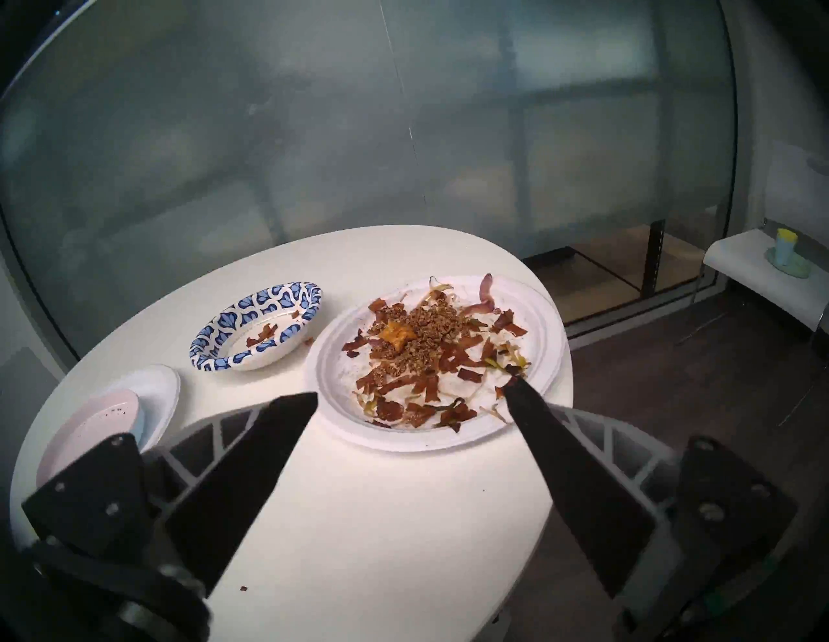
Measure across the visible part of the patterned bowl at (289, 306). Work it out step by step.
True span ≈ 16.8 cm
Opposite edges: (191, 363), (321, 298)
Span in the image = sqrt((321 - 191)^2 + (363 - 298)^2) = 145 px
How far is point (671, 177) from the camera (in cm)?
98.3
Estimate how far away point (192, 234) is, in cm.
83.6
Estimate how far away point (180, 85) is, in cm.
63.6
